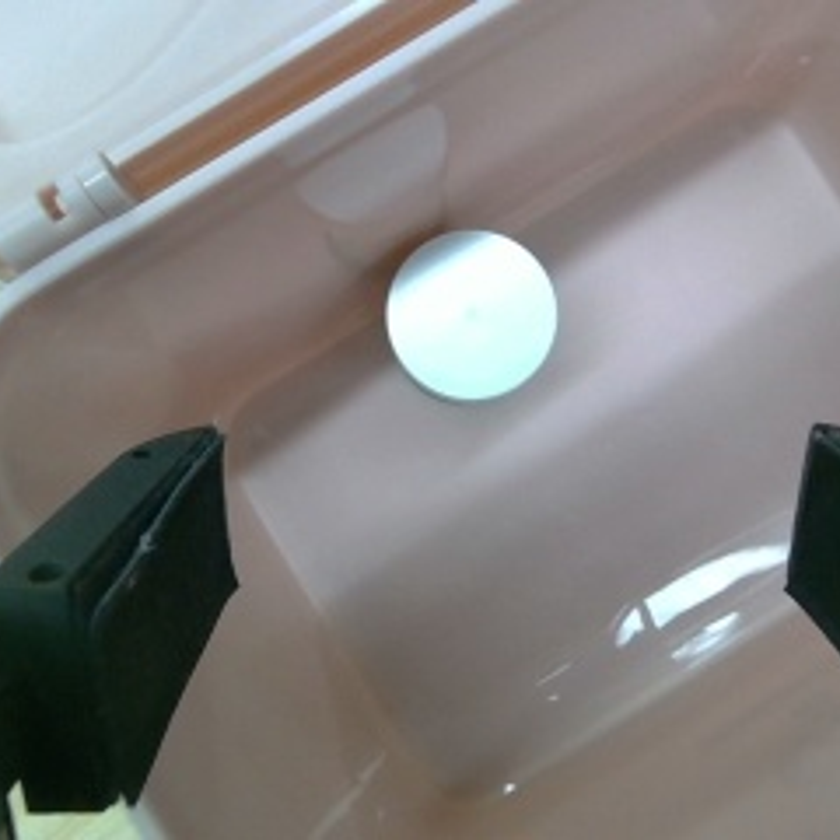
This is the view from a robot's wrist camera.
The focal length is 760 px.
[request] Is the breadth of the object near (474, 316) smaller than 2.6 inches? True or false?
[reply] True
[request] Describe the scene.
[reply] The camera looks down into a glossy, pinkish container with rounded corners. A white, round object sits inside near one wall, and light reflects off the container's surface. Dark gripper fingers show at the left and right edges, and a white and orange-brown bar runs along the rim at the upper left.
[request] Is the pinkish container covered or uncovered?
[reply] Uncovered, open at the top
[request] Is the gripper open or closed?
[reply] Open
